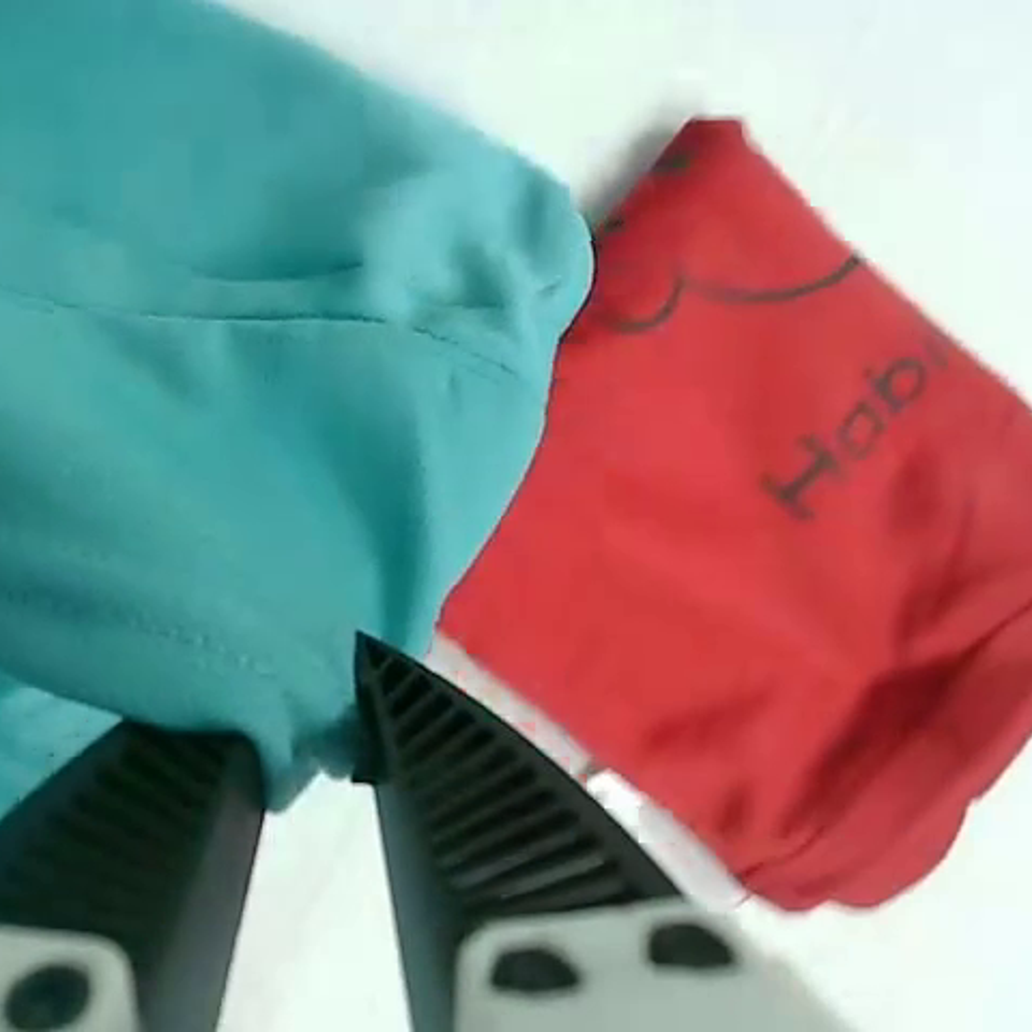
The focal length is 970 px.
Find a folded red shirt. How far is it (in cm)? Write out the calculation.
Position in the image: (796, 581)
Endpoints: (589, 755), (945, 333)
Size in pixels = √((945 - 589)² + (755 - 333)²) = 552 px
Real size ≈ 13.6 cm
Distance from the camera = focal length · real size / size in pixels = 970 · 13.6 / 552 = 23.9 cm
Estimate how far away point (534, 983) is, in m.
0.074
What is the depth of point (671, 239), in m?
0.220
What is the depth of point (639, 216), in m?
0.223
